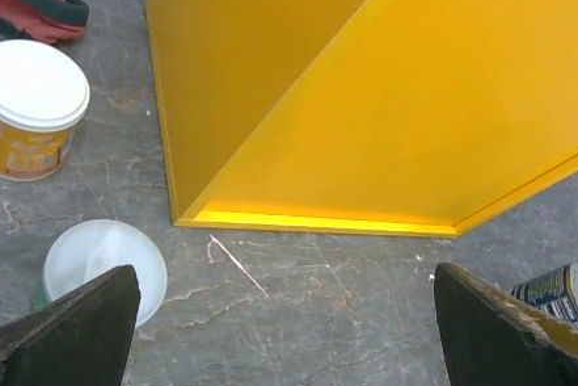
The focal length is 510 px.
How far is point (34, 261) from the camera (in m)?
0.336
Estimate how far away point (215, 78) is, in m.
0.358
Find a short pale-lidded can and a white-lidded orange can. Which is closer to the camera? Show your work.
Short pale-lidded can: pixel (573, 293), depth: about 47.4 cm
White-lidded orange can: pixel (30, 89), depth: about 31.0 cm
Depths: 31.0 < 47.4
Closer: white-lidded orange can
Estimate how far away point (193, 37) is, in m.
0.396
